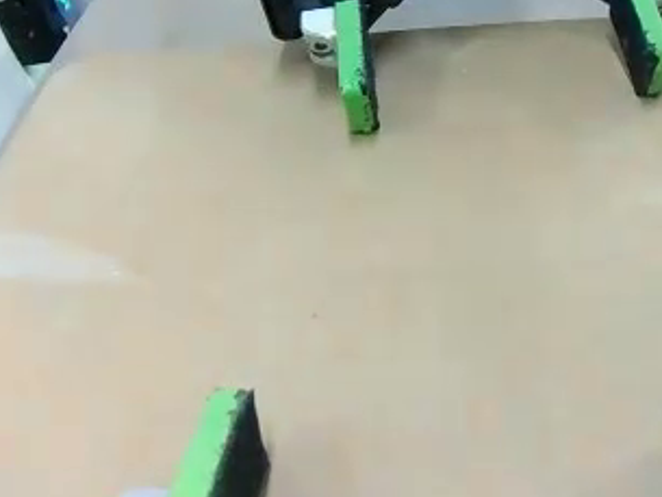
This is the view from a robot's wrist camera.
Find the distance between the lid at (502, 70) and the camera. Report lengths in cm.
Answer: Around 25.1 cm
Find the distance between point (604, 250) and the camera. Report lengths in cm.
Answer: Around 17.2 cm
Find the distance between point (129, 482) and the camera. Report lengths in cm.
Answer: Around 15.1 cm
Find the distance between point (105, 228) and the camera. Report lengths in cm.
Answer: Around 20.7 cm
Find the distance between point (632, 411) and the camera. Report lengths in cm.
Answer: Around 14.2 cm
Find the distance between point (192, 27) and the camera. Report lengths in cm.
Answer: Around 52.0 cm
